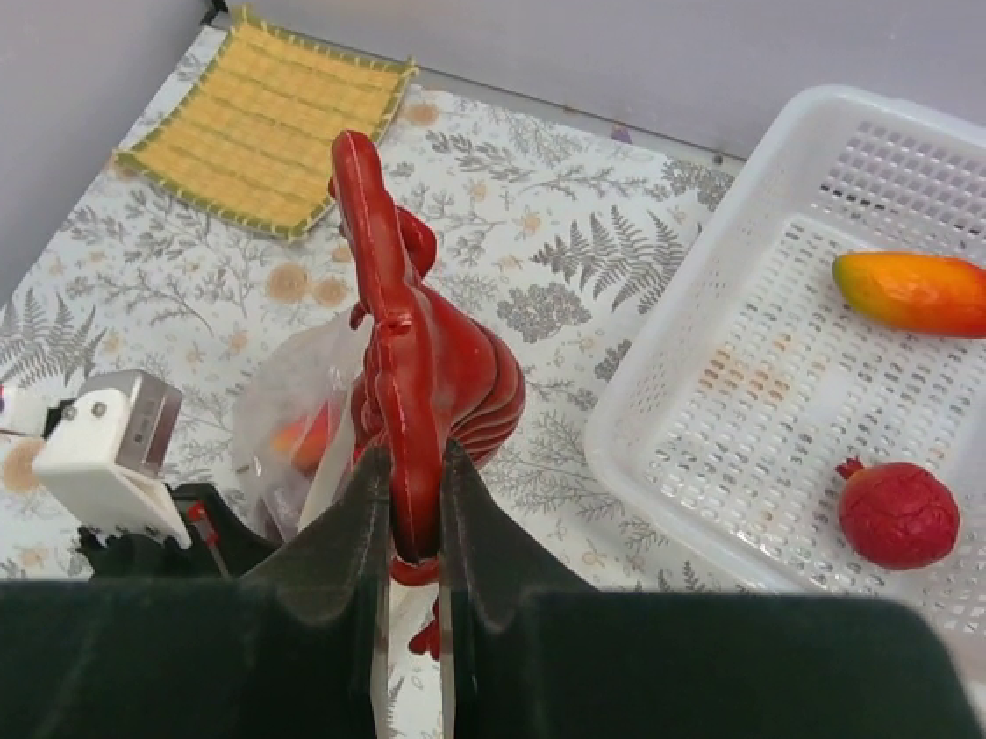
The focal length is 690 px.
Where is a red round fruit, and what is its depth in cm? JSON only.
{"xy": [899, 516], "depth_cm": 41.3}
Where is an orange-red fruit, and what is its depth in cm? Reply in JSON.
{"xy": [913, 292], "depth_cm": 47.8}
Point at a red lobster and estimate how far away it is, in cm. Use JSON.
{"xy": [437, 380], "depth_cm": 13.6}
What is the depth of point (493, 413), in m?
0.176
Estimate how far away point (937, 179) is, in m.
0.489
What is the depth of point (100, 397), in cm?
27.5
